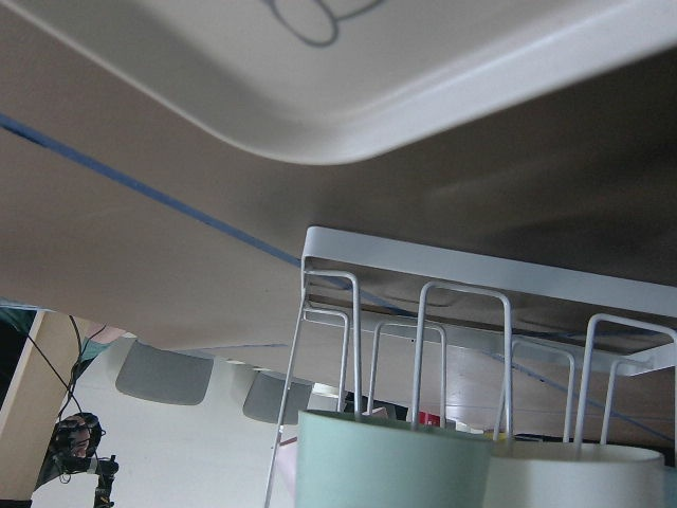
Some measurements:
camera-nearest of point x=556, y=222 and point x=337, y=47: Point x=337, y=47
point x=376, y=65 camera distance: 5 inches
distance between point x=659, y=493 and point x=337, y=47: 8 inches
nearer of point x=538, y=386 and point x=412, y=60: Point x=412, y=60
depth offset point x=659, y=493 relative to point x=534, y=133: 2 inches
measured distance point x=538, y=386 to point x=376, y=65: 19 inches
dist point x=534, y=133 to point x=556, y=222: 2 inches
